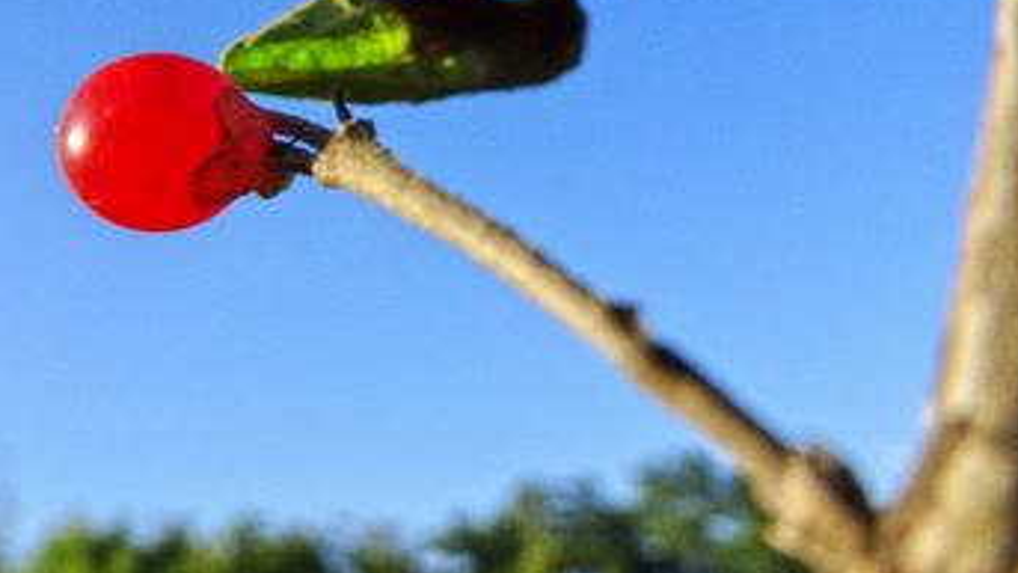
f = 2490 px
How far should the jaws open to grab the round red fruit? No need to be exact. 9 millimeters
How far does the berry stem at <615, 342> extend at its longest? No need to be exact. 25 millimeters
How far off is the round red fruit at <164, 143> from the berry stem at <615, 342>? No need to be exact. 37 millimeters
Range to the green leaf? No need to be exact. 106 millimeters
